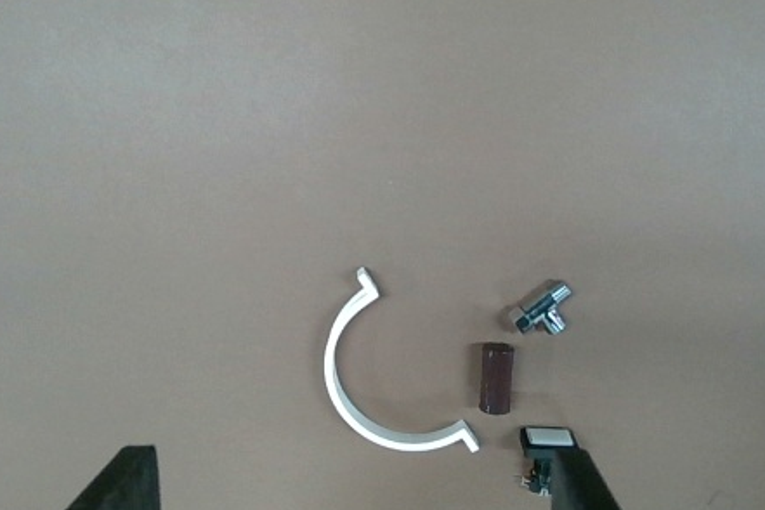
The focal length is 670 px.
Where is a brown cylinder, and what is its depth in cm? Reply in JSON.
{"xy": [498, 356], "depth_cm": 61.2}
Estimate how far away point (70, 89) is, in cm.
60.3
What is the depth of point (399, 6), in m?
0.593
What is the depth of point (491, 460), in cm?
64.9
